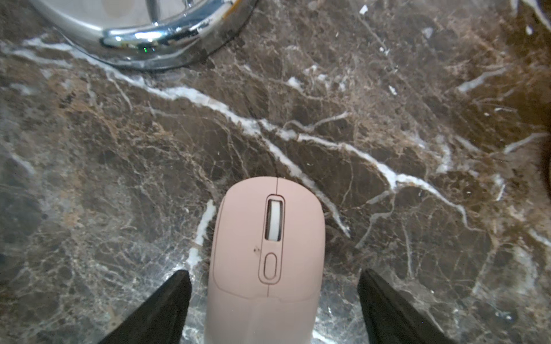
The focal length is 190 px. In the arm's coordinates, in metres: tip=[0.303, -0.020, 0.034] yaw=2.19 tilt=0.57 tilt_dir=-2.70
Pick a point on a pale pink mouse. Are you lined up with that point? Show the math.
Pale pink mouse: at (268, 253)
Where the gripper would land: (273, 280)
Gap right in the picture ~ -0.002 m
Gap up in the picture ~ 0.014 m
Picture right, in the arm's axes = (cos(yaw), sin(yaw)) = (cos(2.19), sin(2.19)) = (-0.580, 0.814)
Picture up, in the arm's axes = (-sin(yaw), cos(yaw)) = (-0.814, -0.580)
Move = gap right * picture right + gap up * picture up = -0.002 * (-0.580, 0.814) + 0.014 * (-0.814, -0.580) = (-0.010, -0.010) m
New position = tip + move = (0.303, -0.020) + (-0.010, -0.010) = (0.293, -0.030) m
Distance to move = sqrt((-0.010)**2 + (-0.010)**2) = 0.014 m
Lined up (within 0.02 m)? 0.014 < 0.02, so yes
